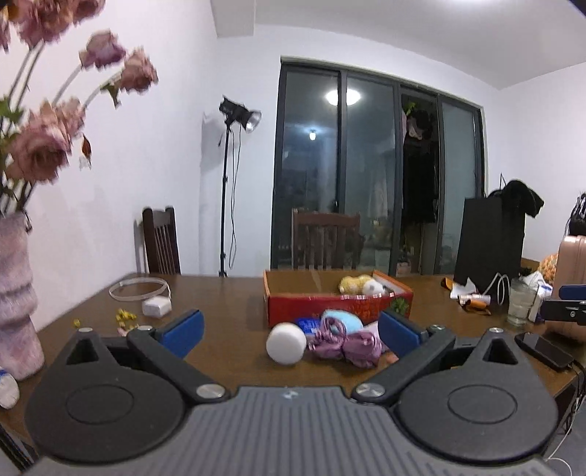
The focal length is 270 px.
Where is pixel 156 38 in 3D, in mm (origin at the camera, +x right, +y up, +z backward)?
(-557, 845, -775)

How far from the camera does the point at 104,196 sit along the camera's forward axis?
666mm

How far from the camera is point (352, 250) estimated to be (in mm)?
1621

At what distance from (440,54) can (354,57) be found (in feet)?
3.179

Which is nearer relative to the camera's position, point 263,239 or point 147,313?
point 147,313

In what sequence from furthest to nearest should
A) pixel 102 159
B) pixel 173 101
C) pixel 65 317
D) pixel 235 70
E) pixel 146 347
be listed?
pixel 235 70
pixel 173 101
pixel 102 159
pixel 65 317
pixel 146 347

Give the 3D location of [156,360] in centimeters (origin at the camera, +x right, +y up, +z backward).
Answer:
(-4.1, -3.5, -6.9)

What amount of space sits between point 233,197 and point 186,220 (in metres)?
0.501

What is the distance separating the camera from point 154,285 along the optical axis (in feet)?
2.462

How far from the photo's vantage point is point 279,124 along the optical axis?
2.168m

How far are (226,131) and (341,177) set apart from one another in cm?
105.4

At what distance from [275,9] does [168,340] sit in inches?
102.33

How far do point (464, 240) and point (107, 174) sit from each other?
121.4 centimetres

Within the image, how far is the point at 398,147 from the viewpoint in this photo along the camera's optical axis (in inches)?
92.16

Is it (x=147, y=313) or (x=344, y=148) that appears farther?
(x=344, y=148)

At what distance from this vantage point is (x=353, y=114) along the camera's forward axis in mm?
2282

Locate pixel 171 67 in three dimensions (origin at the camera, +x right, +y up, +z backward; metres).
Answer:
(-0.590, 0.861, -1.033)

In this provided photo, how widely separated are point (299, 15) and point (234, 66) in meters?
0.764

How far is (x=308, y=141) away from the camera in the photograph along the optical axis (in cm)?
228.7

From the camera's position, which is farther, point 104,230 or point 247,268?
point 247,268

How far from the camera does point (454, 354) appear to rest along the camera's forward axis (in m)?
0.077

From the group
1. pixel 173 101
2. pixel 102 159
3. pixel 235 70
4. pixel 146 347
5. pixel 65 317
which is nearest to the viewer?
pixel 146 347

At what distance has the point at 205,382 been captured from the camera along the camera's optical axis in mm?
63
